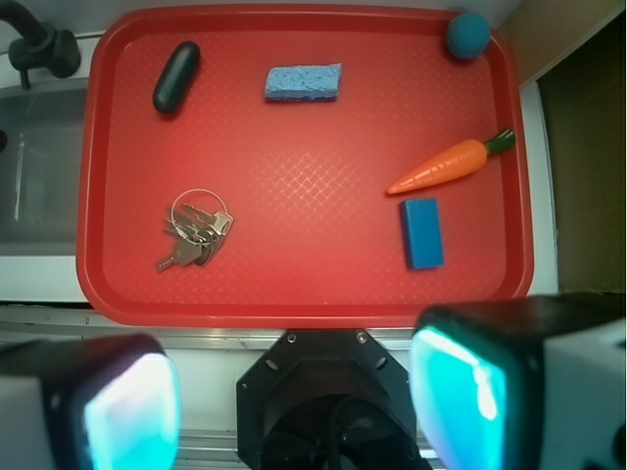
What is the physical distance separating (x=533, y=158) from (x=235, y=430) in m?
0.39

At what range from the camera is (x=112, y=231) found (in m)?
0.29

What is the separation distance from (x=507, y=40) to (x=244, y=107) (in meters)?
0.27

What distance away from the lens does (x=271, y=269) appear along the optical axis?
29.2cm

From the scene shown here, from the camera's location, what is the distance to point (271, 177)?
298mm

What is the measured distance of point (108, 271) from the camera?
28.9cm

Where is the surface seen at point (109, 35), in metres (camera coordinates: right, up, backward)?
(-0.183, 0.198, -0.293)

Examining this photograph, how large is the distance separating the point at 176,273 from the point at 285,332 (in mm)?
111

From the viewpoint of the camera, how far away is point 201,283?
11.40 inches

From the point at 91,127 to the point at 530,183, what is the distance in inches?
16.65

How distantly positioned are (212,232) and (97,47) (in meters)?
0.21

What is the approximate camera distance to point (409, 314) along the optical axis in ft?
0.92

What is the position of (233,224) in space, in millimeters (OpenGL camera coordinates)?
(-58, 14, -294)

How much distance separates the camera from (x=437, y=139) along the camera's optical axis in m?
0.30

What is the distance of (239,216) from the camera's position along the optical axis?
0.29m

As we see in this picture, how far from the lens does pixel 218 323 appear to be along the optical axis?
0.28m

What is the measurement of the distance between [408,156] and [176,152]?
21.7 cm

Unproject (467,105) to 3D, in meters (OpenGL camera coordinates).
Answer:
(0.167, 0.132, -0.308)
